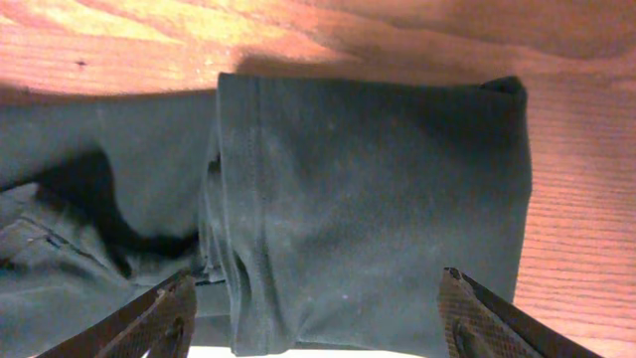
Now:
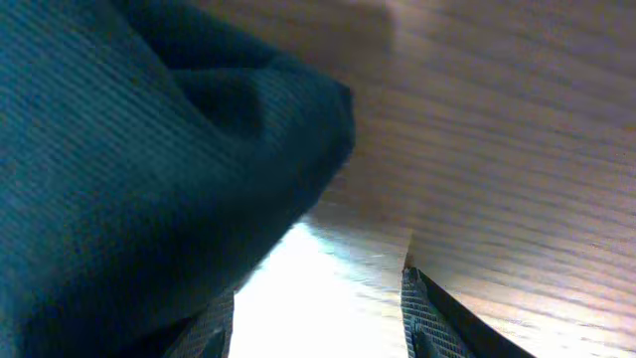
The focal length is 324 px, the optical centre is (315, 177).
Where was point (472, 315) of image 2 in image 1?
on the gripper
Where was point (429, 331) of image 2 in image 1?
on the gripper
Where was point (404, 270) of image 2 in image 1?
on the gripper
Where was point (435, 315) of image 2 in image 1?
on the gripper
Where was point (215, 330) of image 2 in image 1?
on the gripper
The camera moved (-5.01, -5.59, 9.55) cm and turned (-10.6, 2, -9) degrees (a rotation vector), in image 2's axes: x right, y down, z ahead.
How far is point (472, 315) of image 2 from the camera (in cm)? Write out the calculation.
Match in image 1: it moves with the camera, so can't triangulate
Depth ≈ 6.6 cm
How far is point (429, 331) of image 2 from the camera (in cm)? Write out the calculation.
Match in image 1: it moves with the camera, so can't triangulate
Depth ≈ 7.2 cm
